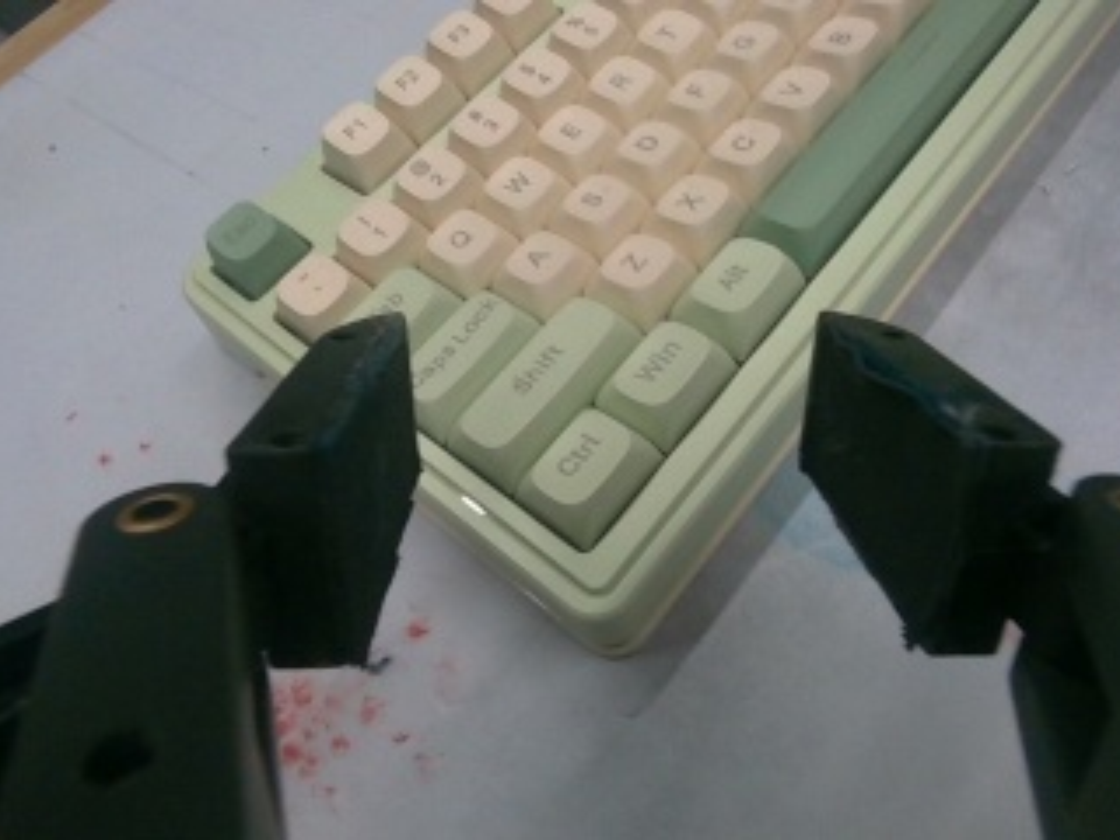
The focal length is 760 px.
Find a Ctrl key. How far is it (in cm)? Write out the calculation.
Location: (600, 463)
Opposite edges: (551, 523), (627, 427)
Apparent size = sqrt((627 - 551)**2 + (523 - 427)**2) = 122 px
Physical size ~ 2.2 cm
Depth = focal length * physical size / apparent size = 760 * 2.2 / 122 = 13.7 cm
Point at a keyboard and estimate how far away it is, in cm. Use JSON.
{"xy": [628, 180], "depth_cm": 16.8}
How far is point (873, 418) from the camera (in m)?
0.092
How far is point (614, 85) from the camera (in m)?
0.180
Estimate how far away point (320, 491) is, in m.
0.077
